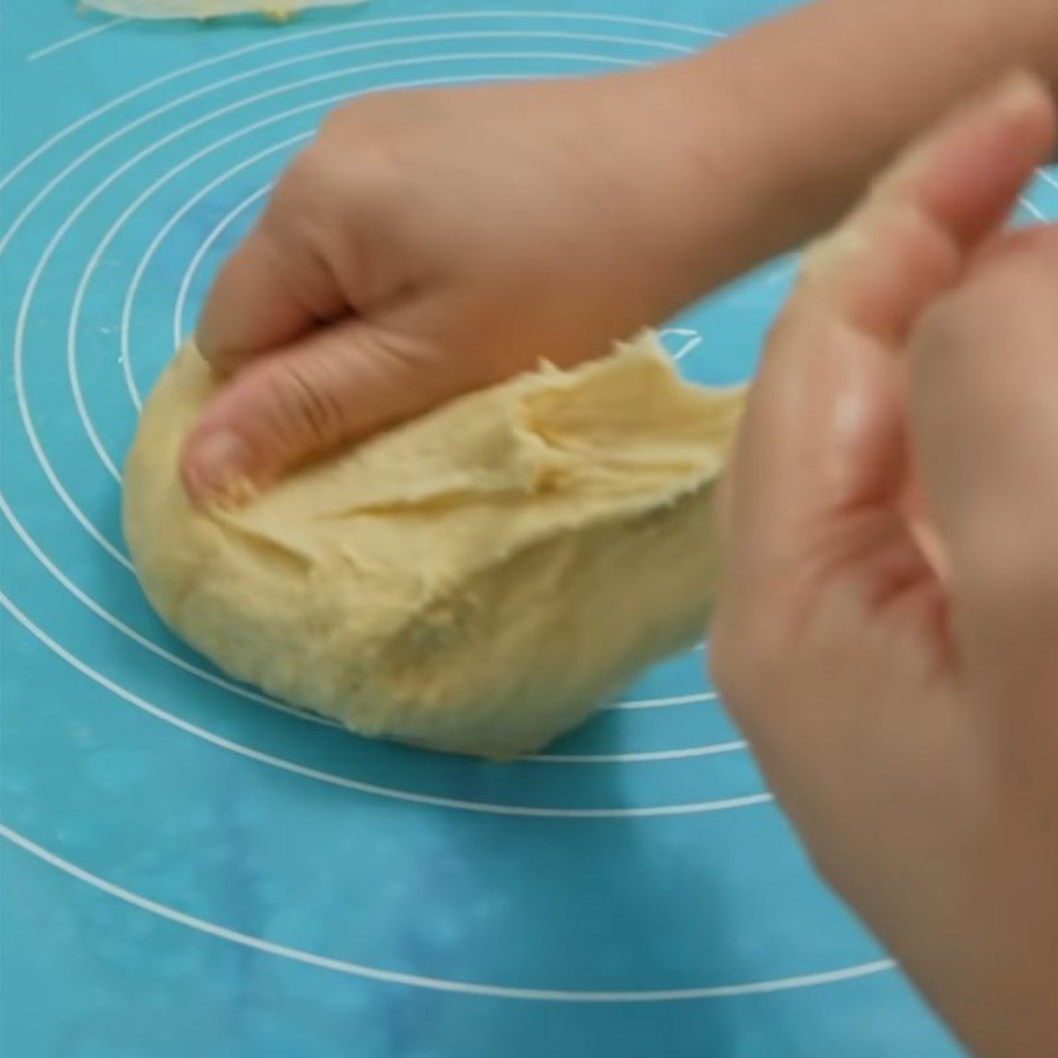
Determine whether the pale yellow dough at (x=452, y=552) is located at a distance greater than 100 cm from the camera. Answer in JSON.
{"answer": false}
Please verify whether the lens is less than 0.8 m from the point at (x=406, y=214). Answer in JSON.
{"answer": true}
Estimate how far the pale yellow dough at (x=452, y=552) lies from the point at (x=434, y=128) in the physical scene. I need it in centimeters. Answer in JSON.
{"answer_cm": 10.1}
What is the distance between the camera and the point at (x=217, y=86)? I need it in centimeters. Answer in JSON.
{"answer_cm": 76.4}
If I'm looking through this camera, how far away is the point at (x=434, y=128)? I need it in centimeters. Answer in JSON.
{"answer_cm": 56.4}
